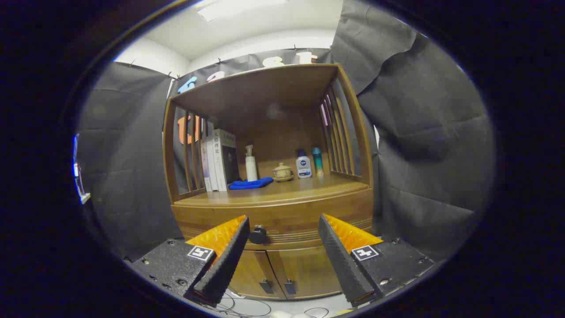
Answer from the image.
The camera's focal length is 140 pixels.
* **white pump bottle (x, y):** [250, 164]
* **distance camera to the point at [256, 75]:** 31.5 centimetres
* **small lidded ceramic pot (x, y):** [282, 172]
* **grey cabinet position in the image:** not in the image
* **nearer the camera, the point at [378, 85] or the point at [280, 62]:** the point at [378, 85]
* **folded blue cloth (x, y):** [250, 183]
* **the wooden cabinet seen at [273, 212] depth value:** 27.7 centimetres
